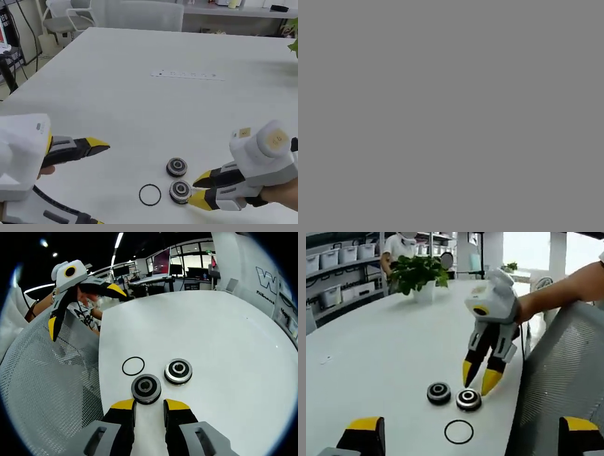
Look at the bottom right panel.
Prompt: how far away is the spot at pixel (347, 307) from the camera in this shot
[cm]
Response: 223.9cm

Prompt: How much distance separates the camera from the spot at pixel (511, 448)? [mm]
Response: 190mm

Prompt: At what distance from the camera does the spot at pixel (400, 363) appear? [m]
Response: 0.386m

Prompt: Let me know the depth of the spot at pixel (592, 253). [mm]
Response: 3284mm

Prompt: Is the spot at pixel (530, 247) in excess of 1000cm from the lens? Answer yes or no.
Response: no

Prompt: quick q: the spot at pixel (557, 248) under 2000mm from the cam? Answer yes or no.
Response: no

